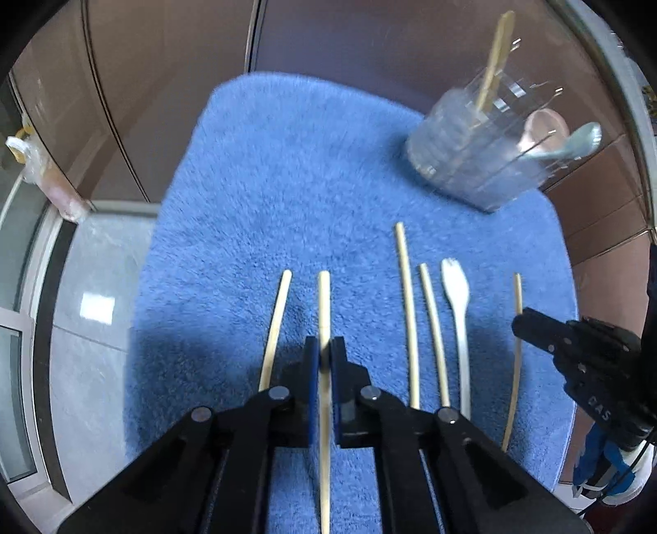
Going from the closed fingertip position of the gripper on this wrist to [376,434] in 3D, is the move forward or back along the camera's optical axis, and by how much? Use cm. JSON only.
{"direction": "back", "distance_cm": 6.9}

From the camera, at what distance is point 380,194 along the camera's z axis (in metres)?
0.197

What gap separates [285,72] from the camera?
22.6cm

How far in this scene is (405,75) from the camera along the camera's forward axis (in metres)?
0.217

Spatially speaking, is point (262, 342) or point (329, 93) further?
point (329, 93)

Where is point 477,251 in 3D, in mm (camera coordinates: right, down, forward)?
(148, -25, 213)

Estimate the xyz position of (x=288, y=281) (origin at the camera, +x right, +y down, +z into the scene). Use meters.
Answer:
(-0.023, 0.003, 0.153)

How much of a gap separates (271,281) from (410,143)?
18.2cm

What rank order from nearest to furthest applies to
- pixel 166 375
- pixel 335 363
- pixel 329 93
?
pixel 335 363
pixel 166 375
pixel 329 93

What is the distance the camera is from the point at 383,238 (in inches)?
7.28

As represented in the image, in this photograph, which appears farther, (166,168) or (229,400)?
(166,168)

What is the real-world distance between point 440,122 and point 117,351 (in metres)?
0.766

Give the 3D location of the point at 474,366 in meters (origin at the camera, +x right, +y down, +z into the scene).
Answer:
(0.126, 0.076, 0.176)

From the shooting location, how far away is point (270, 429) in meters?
0.063

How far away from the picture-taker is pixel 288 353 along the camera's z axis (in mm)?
143

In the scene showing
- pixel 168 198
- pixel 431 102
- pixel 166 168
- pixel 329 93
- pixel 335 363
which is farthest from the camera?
pixel 166 168

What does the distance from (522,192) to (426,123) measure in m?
0.125

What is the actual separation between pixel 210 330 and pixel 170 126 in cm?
35.4

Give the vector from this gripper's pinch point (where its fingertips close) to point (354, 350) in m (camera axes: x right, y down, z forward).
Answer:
(0.019, 0.012, 0.024)

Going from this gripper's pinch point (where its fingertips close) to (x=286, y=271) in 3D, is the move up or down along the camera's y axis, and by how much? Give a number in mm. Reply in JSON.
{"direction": "up", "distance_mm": 38}

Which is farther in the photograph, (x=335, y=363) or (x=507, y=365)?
(x=507, y=365)

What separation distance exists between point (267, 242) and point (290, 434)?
0.121 m

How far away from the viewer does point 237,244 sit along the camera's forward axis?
0.508 ft

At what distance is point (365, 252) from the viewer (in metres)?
0.177

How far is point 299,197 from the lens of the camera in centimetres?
17.6

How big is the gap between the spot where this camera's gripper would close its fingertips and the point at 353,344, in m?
0.032

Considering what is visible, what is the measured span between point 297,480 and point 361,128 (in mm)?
297
